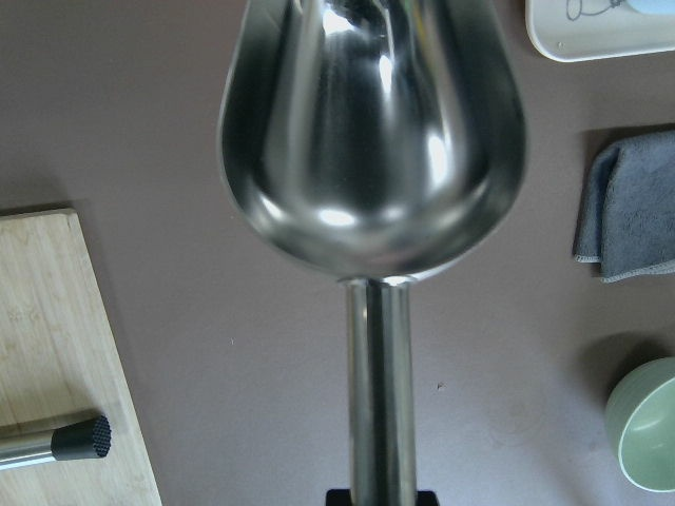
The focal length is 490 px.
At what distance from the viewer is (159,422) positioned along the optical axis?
1.401ft

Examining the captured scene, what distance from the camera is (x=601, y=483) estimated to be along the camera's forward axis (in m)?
0.519

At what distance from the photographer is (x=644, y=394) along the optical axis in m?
0.421

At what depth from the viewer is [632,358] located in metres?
0.472

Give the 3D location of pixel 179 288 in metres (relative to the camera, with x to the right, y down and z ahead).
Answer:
(-0.128, 0.030, 0.392)

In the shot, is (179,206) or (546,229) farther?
(546,229)

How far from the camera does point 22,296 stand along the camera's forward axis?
1.182ft

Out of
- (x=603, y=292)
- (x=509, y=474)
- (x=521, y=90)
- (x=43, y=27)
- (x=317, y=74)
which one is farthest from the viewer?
(x=509, y=474)

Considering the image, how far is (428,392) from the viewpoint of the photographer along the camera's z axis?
1.490 ft

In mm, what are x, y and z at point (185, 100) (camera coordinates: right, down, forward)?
(-110, -108, 349)

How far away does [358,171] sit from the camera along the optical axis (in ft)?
0.354

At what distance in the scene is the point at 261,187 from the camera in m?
0.117

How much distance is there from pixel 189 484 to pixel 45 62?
37.0 cm

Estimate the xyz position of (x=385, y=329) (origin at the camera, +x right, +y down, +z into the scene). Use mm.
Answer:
(10, 17, 105)

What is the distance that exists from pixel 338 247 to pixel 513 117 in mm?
57

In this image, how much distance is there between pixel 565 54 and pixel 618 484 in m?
0.448

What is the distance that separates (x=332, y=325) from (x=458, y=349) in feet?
0.390

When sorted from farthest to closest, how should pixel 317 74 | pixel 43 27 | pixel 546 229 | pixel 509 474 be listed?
pixel 509 474 → pixel 546 229 → pixel 43 27 → pixel 317 74

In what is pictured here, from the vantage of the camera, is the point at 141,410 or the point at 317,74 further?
the point at 141,410

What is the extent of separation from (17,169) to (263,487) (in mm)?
345

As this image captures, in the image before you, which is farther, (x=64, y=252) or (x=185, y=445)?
(x=185, y=445)

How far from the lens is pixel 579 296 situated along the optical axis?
442mm

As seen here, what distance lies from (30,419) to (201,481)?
157 millimetres
